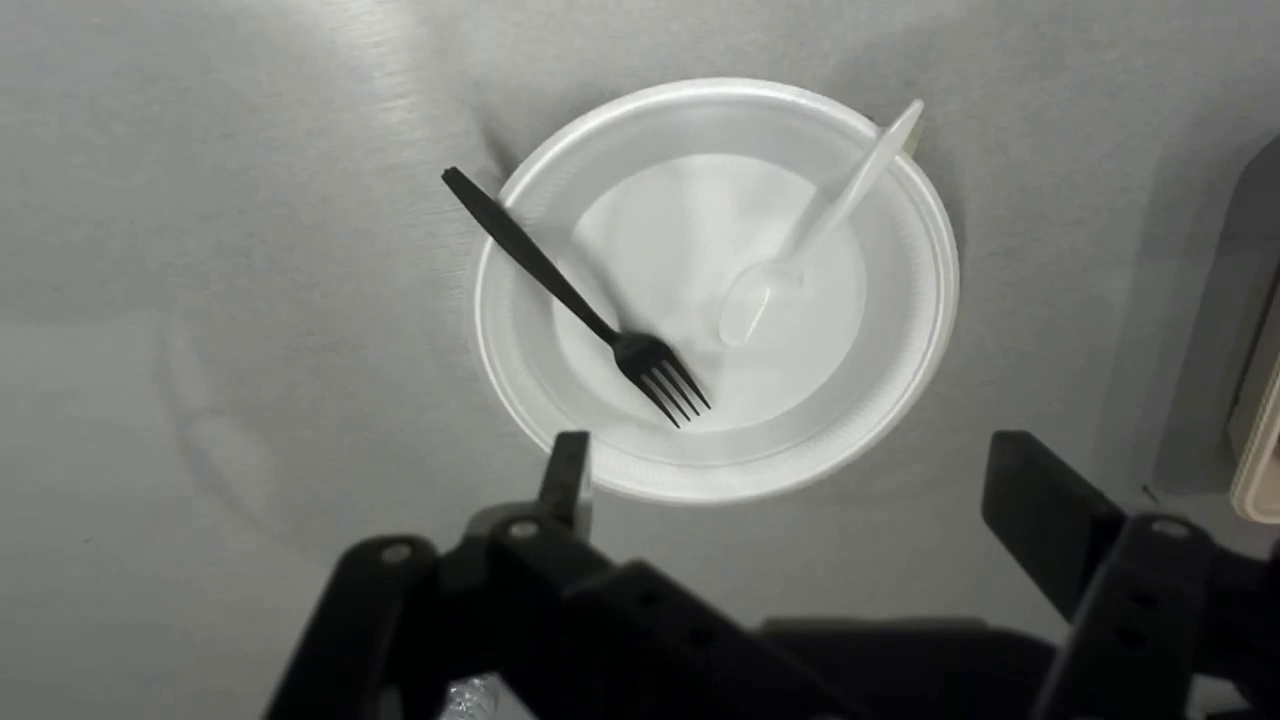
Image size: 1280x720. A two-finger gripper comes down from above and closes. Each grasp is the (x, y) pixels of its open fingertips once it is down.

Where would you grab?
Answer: [[572, 327], [640, 314]]

